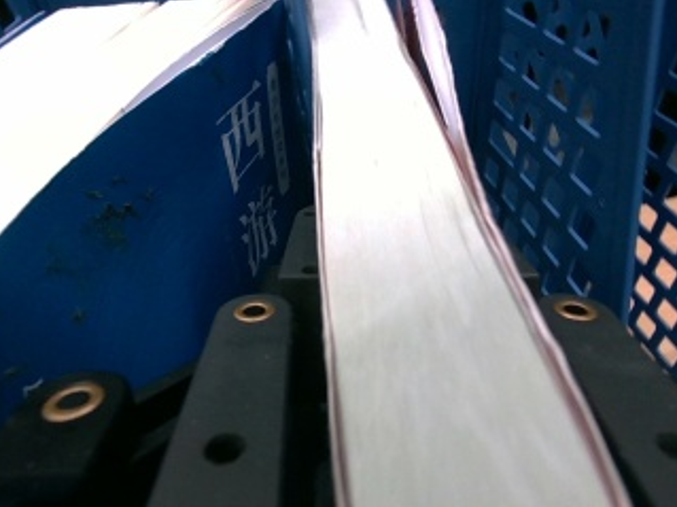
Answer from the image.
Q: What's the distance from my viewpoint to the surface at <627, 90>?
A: ~11.7 cm.
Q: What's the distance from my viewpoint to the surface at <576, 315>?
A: ~7.7 cm.
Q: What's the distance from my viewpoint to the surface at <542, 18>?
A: ~14.9 cm.
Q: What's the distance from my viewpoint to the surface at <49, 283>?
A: ~6.7 cm.
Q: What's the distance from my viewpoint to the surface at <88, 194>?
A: ~7.4 cm.
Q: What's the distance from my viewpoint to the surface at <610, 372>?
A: ~6.3 cm.
